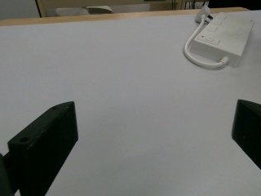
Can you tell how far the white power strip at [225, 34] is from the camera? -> 34.2 cm
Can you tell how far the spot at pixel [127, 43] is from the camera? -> 34.8 cm
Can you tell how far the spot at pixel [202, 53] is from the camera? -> 32.1 cm
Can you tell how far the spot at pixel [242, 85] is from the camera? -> 26.9 cm
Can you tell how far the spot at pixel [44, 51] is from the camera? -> 31.0 cm
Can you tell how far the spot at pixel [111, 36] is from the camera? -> 36.3 cm
